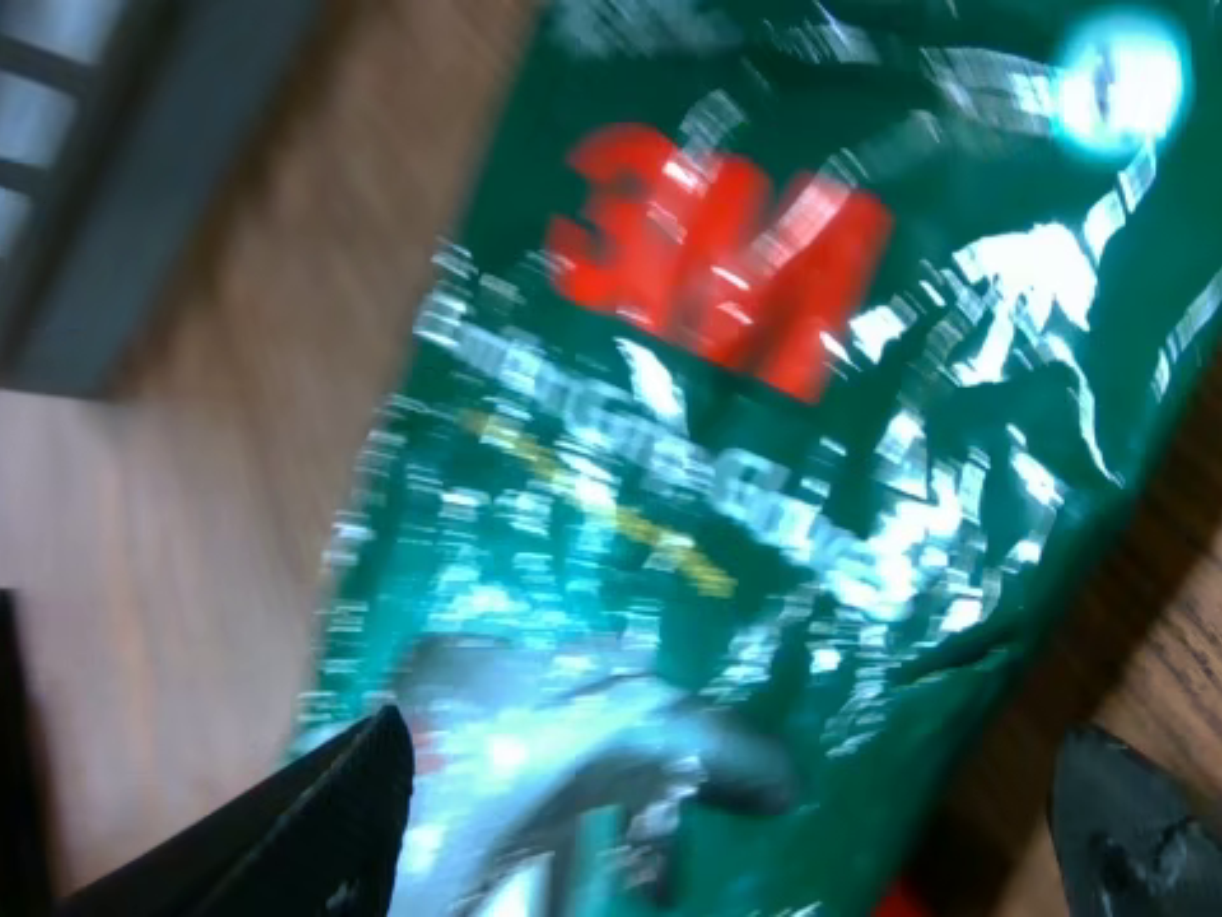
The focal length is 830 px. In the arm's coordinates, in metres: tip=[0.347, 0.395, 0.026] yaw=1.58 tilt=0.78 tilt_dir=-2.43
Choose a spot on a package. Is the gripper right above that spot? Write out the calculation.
Package: pixel (849, 255)
Going straight down, the gripper lands at: (773, 743)
Error right in the picture ≈ 0.010 m
Error up in the picture ≈ 0.063 m
Picture right, in the arm's axes = (cos(yaw), sin(yaw)) = (cos(1.58), sin(1.58)) = (-0.009, 1.000)
Picture up, in the arm's axes = (-sin(yaw), cos(yaw)) = (-1.000, -0.009)
Move = error right × picture right + error up × picture up = 0.010 × (-0.009, 1.000) + 0.063 × (-1.000, -0.009) = (-0.063, 0.009) m
Goal = tip + move = (0.347, 0.395) + (-0.063, 0.009) = (0.284, 0.404) m
Distance to move = √((-0.063)² + 0.009²) = 0.064 m
Lined up (within 0.02 m)? 0.064 ≥ 0.02, so no
